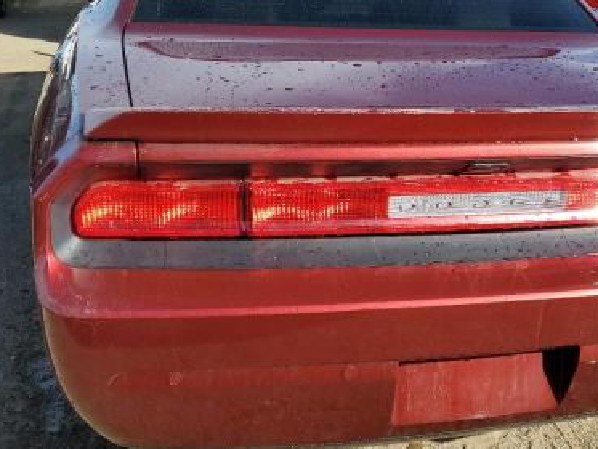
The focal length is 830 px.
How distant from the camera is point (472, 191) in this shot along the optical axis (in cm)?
183

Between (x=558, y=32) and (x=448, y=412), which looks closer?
(x=448, y=412)

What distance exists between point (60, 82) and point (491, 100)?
1.25 metres

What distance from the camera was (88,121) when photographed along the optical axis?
5.78ft

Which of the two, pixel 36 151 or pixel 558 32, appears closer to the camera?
pixel 36 151

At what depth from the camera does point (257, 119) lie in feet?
5.63

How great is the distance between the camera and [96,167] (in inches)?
68.4

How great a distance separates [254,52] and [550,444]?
1.54 metres

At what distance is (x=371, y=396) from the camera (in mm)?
1918

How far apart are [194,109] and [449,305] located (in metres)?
0.69

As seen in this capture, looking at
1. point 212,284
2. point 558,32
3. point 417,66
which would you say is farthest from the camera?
point 558,32

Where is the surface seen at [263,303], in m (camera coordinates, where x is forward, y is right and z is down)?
(1.76, -0.07, 0.17)

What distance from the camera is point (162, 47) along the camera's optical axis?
2350 mm

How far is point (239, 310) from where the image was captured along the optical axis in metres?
1.75

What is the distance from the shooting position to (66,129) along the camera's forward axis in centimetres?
190

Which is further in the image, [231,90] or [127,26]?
[127,26]

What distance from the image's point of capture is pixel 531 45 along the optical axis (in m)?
2.56

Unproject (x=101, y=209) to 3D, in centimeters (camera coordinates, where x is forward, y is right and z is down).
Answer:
(178, -41, -3)

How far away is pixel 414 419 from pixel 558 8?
1.66 meters

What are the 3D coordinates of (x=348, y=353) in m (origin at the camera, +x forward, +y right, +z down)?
(1.83, 0.11, 0.28)

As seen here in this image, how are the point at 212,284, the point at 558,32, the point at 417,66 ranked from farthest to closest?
the point at 558,32 > the point at 417,66 > the point at 212,284

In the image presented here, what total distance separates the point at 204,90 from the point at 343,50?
566 millimetres

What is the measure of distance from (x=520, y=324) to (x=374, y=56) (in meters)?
0.88
